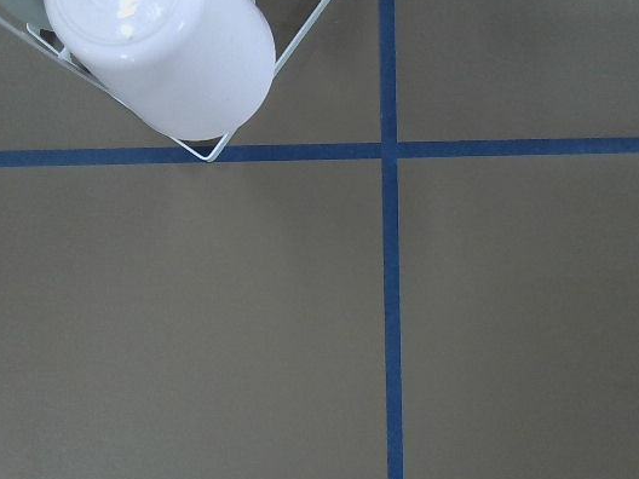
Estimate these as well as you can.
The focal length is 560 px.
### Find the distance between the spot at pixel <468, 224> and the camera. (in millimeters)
354

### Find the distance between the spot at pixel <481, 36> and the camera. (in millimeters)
349

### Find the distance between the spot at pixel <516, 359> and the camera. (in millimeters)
358

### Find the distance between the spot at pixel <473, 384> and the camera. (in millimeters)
358

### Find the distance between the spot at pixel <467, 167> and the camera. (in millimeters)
352

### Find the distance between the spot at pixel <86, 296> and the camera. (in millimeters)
352

